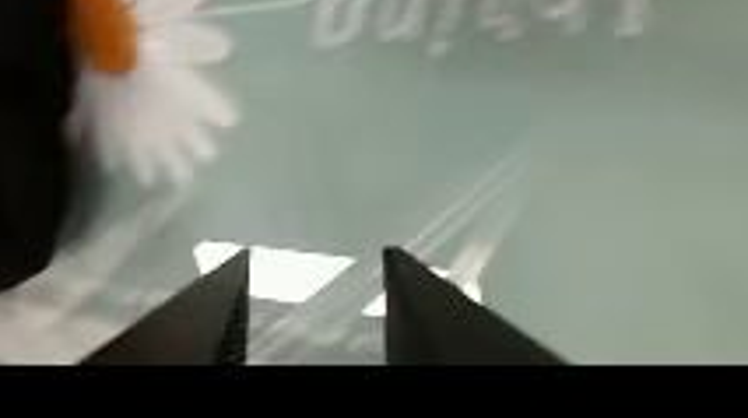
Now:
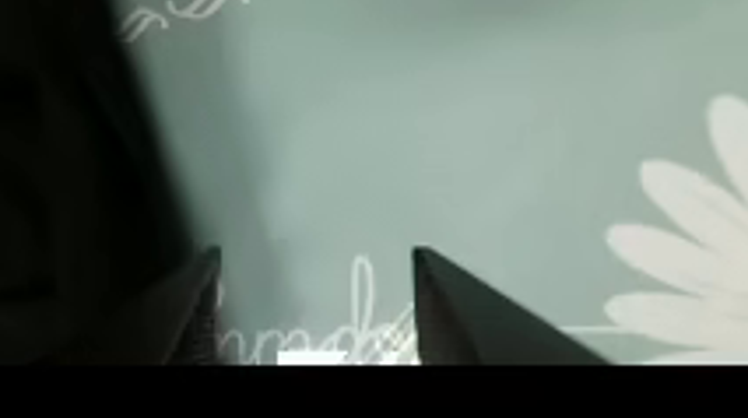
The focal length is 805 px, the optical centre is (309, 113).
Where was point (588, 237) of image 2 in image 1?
out of view
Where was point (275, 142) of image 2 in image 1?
out of view
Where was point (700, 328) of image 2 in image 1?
out of view
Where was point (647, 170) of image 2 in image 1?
out of view
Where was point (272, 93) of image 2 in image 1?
out of view
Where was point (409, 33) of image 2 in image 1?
out of view
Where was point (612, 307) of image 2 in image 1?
out of view
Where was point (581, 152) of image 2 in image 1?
out of view
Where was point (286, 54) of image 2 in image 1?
out of view
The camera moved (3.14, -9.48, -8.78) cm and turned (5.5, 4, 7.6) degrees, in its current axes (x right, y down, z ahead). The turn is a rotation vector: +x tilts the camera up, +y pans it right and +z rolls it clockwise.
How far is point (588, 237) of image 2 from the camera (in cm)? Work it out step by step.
Match in image 1: out of view, so can't triangulate
Depth by eye ~ 22.3 cm
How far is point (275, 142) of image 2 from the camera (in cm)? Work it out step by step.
Match in image 1: out of view, so can't triangulate
Depth by eye ~ 26.8 cm
